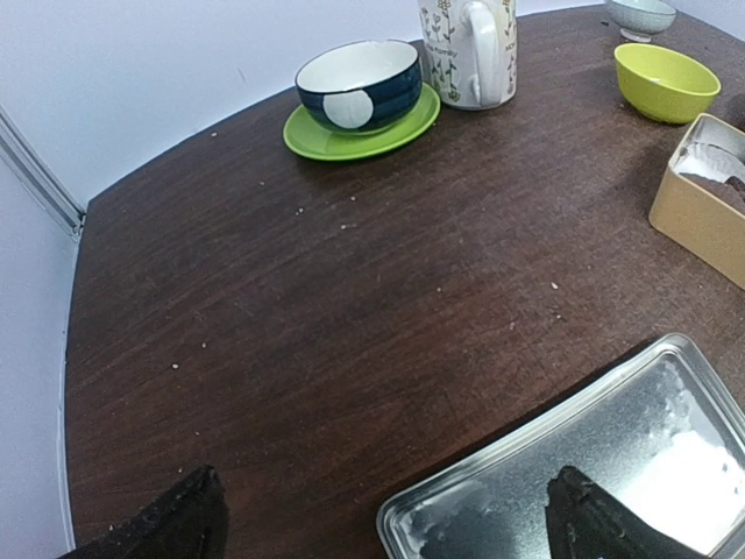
The flowered mug sits 33.4 cm from the gripper's fingertips.
Reaching the green saucer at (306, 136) means the fingers travel 7.5 cm to the left, 7.7 cm up and 30.5 cm forward.
The distance from the fingertips to the green bowl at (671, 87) is 36.7 cm.
The axial distance from the jaws to the metal tray at (655, 430) is 5.4 cm.
In the left-right direction, the metal tray at (655, 430) is displaced from the claw by 13.9 cm to the right.
